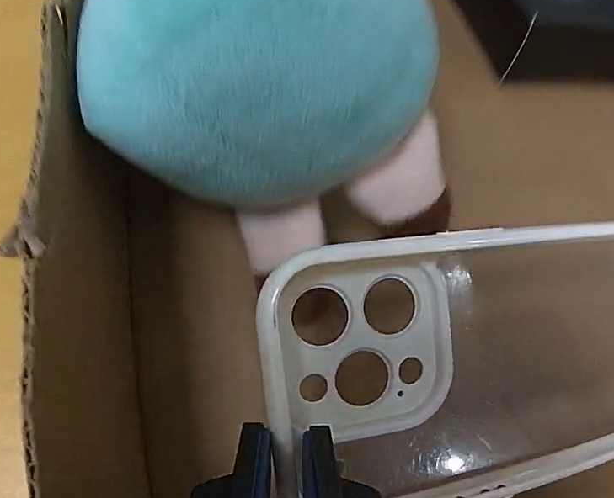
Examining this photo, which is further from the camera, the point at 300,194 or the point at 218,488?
the point at 300,194

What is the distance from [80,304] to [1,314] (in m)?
0.079

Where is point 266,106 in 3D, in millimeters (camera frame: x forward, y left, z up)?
(114, 9, 32)

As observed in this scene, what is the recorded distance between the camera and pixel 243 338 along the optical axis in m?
0.169

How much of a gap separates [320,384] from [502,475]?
2.34 inches

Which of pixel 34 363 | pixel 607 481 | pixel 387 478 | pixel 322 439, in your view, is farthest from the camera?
pixel 607 481

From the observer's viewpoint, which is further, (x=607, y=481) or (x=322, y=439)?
(x=607, y=481)

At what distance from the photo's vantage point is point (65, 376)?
98 mm

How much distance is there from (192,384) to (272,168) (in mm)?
77

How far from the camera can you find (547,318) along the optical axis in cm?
13.3

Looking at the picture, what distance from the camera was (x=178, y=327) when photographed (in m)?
0.168

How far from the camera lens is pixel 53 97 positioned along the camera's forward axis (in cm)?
11.0

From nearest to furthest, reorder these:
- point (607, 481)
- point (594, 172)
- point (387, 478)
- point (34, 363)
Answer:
point (34, 363) < point (387, 478) < point (607, 481) < point (594, 172)

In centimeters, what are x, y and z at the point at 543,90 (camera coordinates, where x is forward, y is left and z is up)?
(22.9, -11.6, 8.0)

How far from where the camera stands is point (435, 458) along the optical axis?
0.422 feet

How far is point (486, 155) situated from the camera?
0.685ft

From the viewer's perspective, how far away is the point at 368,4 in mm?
110

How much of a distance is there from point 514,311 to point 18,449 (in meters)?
0.165

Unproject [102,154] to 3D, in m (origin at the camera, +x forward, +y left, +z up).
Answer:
(0.150, 0.063, 0.030)

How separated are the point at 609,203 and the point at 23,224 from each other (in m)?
0.227

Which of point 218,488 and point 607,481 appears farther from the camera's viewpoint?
point 607,481

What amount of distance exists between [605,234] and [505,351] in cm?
4.8

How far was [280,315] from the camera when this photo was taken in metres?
0.122
